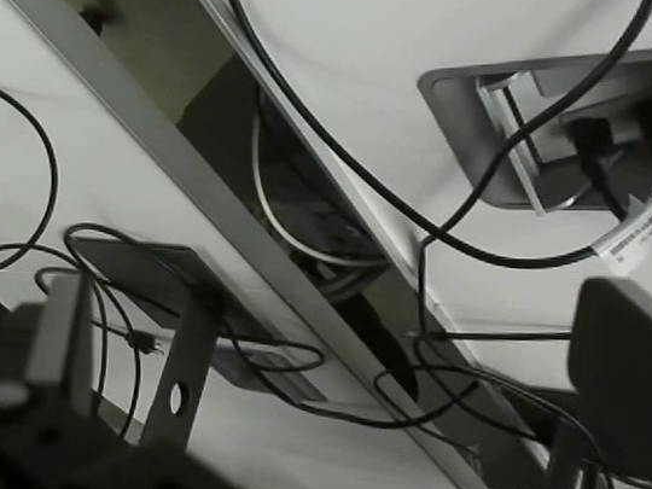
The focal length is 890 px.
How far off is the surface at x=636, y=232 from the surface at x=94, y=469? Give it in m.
Straight line: 0.497 m.
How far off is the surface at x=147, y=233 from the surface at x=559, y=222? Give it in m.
Straight line: 0.412 m.
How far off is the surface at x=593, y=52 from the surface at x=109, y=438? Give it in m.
Straight line: 0.457 m.
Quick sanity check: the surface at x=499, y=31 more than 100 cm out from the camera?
no
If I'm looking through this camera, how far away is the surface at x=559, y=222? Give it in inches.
It's 25.9 in away.
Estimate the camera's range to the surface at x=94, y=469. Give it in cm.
Looks like 9.3 cm.
